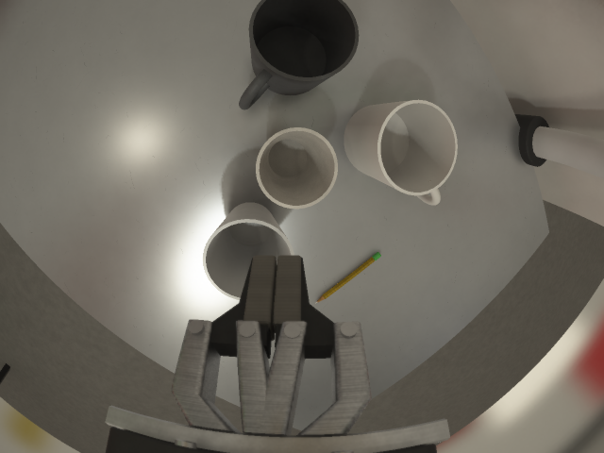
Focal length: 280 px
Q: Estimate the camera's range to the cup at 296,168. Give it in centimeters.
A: 31.2 centimetres
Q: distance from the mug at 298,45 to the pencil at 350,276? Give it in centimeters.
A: 30.0 centimetres
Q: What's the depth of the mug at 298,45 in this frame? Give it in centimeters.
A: 26.1 centimetres
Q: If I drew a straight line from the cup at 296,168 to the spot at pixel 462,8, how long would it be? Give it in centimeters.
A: 42.9 centimetres
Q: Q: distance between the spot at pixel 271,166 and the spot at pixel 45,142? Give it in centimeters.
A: 31.6 centimetres
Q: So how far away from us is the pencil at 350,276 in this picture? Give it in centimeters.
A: 37.2 centimetres
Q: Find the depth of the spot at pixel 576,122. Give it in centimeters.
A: 27.7 centimetres
